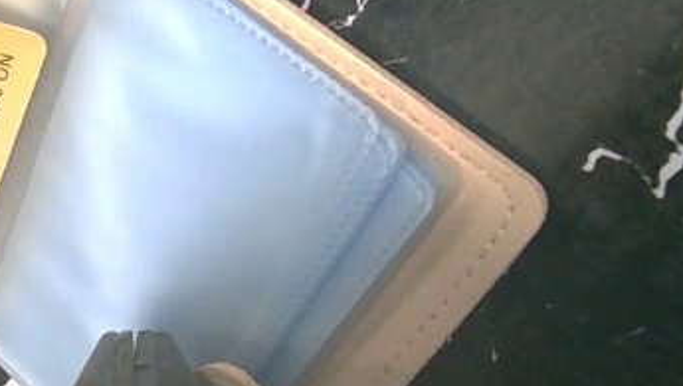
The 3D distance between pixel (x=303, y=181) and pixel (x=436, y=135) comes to 2cm.
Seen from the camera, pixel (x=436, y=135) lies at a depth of 13cm.
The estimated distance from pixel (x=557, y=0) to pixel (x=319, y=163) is 4cm.
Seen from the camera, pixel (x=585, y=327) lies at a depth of 12cm.
